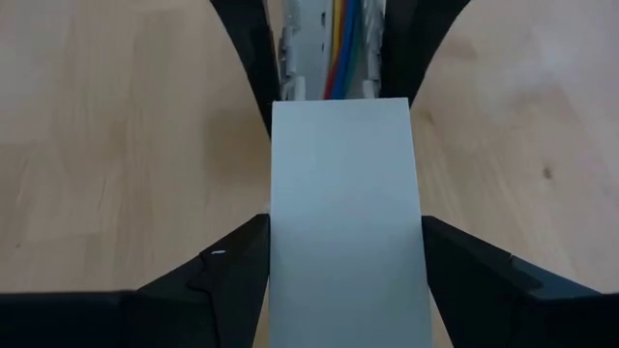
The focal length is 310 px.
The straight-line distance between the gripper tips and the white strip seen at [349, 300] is 23 mm.
